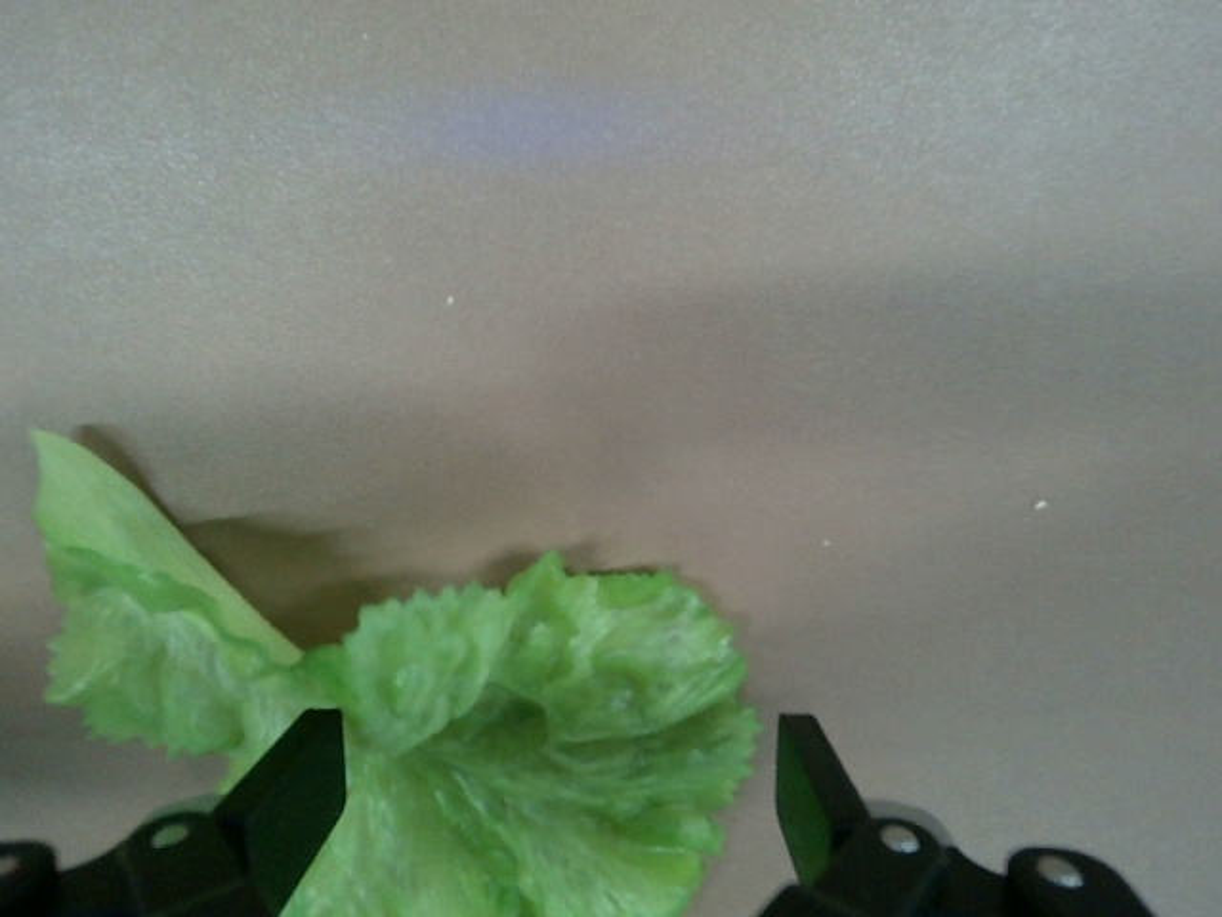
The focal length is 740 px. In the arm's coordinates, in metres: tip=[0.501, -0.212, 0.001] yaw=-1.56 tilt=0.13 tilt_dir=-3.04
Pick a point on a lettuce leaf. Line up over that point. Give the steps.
Lettuce leaf: pixel (506, 734)
Where the gripper would land: (567, 730)
Offset right in the image ≈ -0.012 m
Offset up in the image ≈ 0.004 m
Image right, in the arm's axes = (cos(yaw), sin(yaw)) = (cos(-1.56), sin(-1.56)) = (0.011, -1.000)
Image up, in the arm's axes = (-sin(yaw), cos(yaw)) = (1.000, 0.011)
Move = offset right × image right + offset up × image up = -0.012 × (0.011, -1.000) + 0.004 × (1.000, 0.011) = (0.004, 0.012) m
Goal = tip + move = (0.501, -0.212) + (0.004, 0.012) = (0.505, -0.200) m
Distance to move = √(0.004² + 0.012²) = 0.013 m
Lined up to begin with (within 0.02 m)? 0.013 < 0.02, so yes
